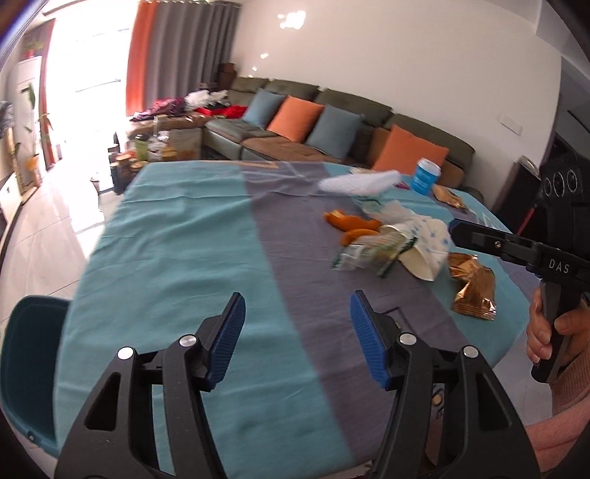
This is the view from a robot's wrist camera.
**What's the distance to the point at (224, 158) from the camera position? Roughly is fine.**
Along the camera's viewing axis, the point at (224, 158) is 1.89 m out.

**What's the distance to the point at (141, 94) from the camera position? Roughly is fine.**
Along the camera's viewing axis, the point at (141, 94) is 2.16 m out.

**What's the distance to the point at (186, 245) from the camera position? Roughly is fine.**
Along the camera's viewing axis, the point at (186, 245) is 0.20 m out.

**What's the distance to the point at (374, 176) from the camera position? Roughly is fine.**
Along the camera's viewing axis, the point at (374, 176) is 0.28 m out.

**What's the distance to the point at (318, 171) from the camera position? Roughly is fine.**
Along the camera's viewing axis, the point at (318, 171) is 0.42 m out.

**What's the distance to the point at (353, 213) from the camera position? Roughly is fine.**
Along the camera's viewing axis, the point at (353, 213) is 0.32 m out.

